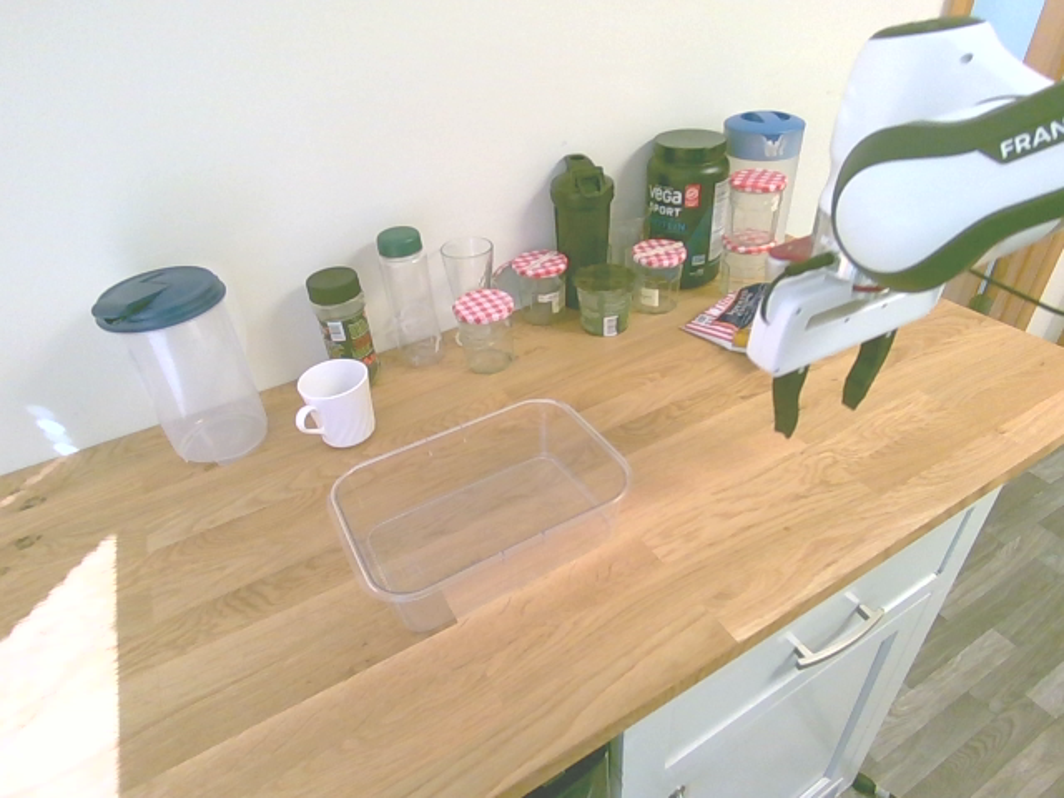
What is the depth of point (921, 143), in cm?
35.7
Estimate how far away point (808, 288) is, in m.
0.519
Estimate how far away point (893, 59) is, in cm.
43.3
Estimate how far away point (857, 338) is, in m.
0.578
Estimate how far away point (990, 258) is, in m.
0.387
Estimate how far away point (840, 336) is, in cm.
56.6
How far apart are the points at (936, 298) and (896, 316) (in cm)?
4.6
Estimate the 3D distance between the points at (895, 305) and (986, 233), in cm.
24.3
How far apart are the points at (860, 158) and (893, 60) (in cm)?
10.1
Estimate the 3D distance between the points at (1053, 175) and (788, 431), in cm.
34.5
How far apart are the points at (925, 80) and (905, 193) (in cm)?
12.3
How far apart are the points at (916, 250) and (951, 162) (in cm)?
4.8
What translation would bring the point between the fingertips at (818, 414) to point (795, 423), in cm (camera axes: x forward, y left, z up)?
-3.0, 3.5, -0.7
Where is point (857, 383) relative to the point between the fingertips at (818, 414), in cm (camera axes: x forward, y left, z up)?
-0.5, -3.6, 3.1
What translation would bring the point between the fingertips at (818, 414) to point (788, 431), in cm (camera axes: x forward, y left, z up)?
-2.4, 3.9, -1.5
